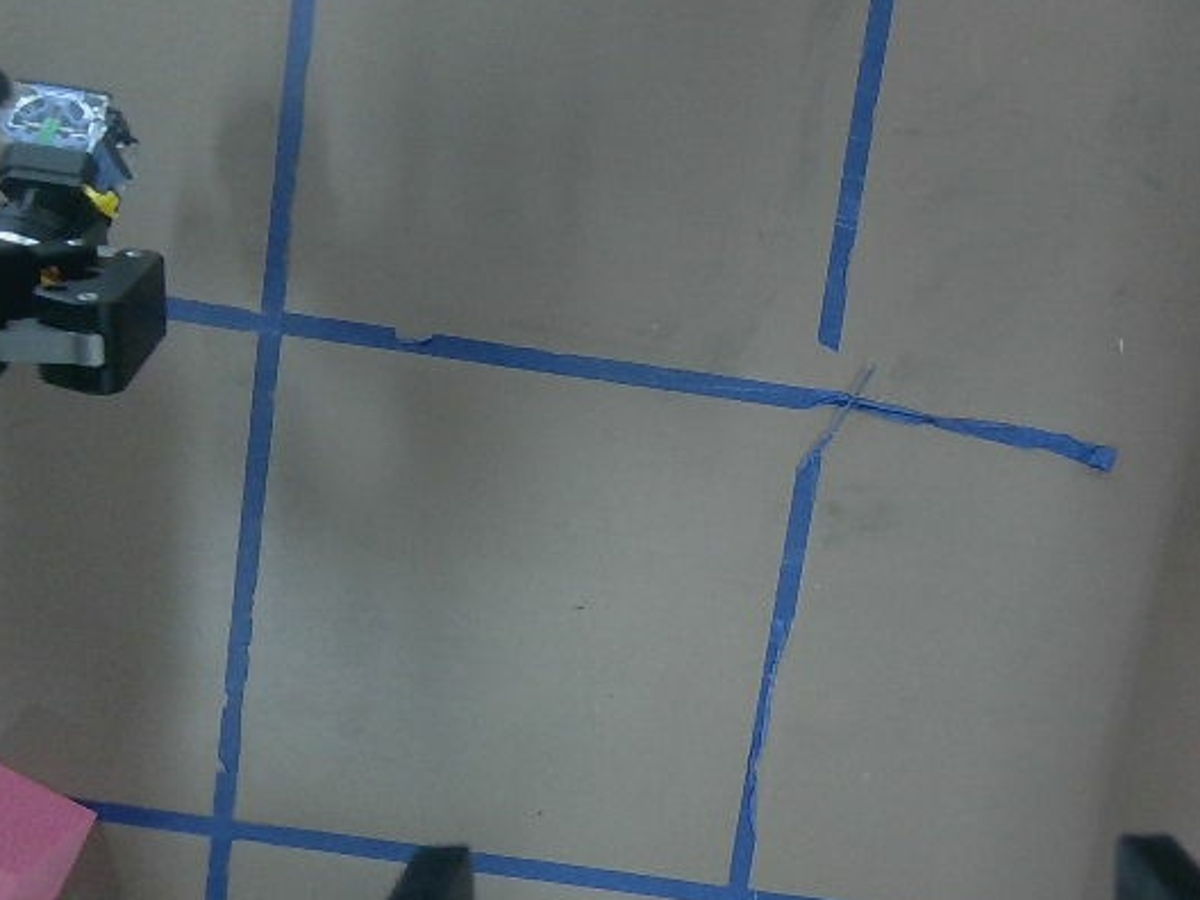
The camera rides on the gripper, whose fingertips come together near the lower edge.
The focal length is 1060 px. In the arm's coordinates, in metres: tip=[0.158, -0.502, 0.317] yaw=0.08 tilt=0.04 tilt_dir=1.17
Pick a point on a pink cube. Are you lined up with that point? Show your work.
Pink cube: pixel (30, 828)
Going straight down, the gripper lands at: (730, 564)
Gap right in the image ≈ -0.309 m
Gap up in the image ≈ -0.105 m
Image right, in the arm's axes = (cos(yaw), sin(yaw)) = (cos(0.08), sin(0.08)) = (0.997, 0.080)
Image up, in the arm's axes = (-sin(yaw), cos(yaw)) = (-0.080, 0.997)
Move = gap right × image right + gap up × image up = -0.309 × (0.997, 0.080) + (-0.105) × (-0.080, 0.997) = (-0.300, -0.129) m
New position = tip + move = (0.158, -0.502) + (-0.300, -0.129) = (-0.142, -0.631) m
Length of the move = √((-0.300)² + (-0.129)²) = 0.327 m
Lined up (within 0.02 m)? 0.327 ≥ 0.02, so no
